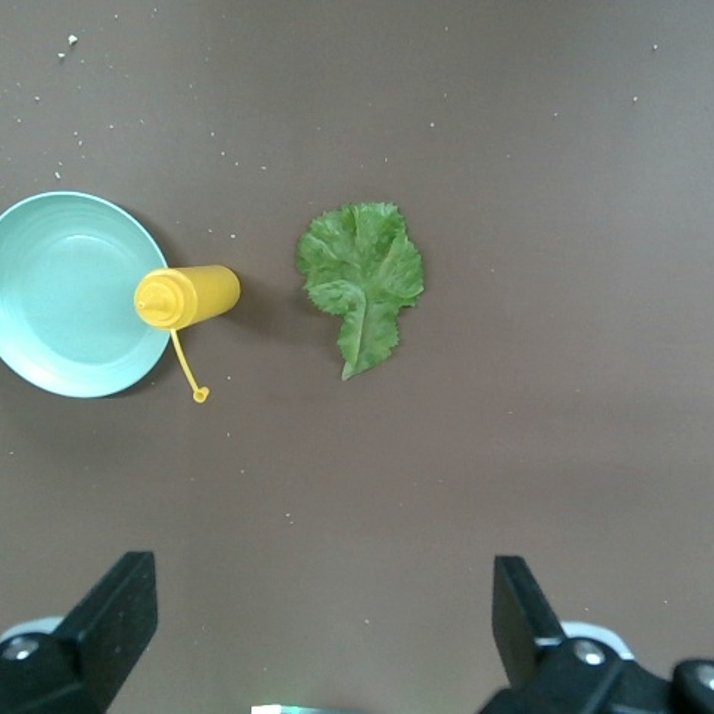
Prompt: How far from the tips of my gripper is the lettuce leaf? Tell me briefly.
Response: approx 41.7 cm

Prompt: In the camera on the hand, the yellow squeeze bottle is how much up or down from the gripper center line? Answer in a sentence.
Response: Shift 7.4 cm up to line up.

Prompt: What's the lateral misalignment of the yellow squeeze bottle relative to the jaws? Tell me briefly.
Response: 12.7 cm left, more or less.

